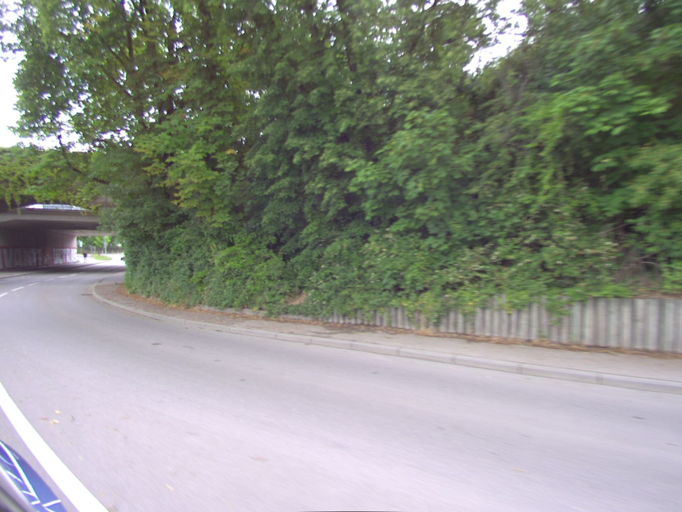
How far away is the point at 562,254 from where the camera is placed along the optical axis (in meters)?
7.22

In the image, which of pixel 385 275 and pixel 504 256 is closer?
pixel 504 256

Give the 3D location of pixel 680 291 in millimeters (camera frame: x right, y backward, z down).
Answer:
(5169, -6323, 519)

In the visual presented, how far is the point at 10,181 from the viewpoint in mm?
26246

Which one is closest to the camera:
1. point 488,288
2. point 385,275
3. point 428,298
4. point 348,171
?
point 488,288

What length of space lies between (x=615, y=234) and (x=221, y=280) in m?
9.77

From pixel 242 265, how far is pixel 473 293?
6.56m

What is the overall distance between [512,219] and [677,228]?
241cm

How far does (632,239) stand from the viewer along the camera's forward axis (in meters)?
7.66

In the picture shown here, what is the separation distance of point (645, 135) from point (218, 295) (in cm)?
1053

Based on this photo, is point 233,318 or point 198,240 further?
point 198,240

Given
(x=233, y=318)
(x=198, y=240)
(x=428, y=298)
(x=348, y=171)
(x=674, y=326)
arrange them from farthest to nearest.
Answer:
(x=198, y=240) → (x=233, y=318) → (x=348, y=171) → (x=428, y=298) → (x=674, y=326)

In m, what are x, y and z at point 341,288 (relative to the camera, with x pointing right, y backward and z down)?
(0.01, -9.86, 0.73)

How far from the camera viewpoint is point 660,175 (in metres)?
5.92

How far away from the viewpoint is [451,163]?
7.82 m

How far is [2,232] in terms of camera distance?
43160 mm

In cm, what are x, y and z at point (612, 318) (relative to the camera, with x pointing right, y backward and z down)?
(434, -666, 98)

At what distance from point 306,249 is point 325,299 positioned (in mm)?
1774

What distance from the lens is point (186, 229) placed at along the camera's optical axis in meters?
15.5

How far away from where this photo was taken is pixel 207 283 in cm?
1301

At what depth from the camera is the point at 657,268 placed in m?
7.21

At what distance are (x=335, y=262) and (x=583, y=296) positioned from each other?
5335 millimetres

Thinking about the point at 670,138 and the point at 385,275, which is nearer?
the point at 670,138
